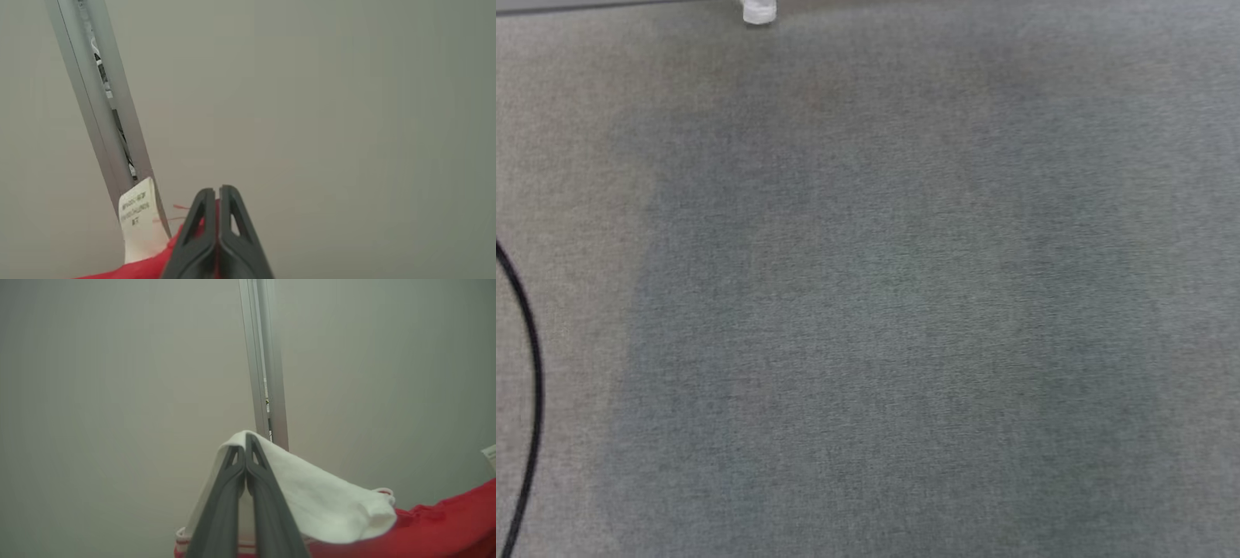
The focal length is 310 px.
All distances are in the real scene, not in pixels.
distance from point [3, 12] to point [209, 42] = 257mm
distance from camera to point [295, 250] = 439mm
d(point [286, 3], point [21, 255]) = 521mm
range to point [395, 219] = 416mm
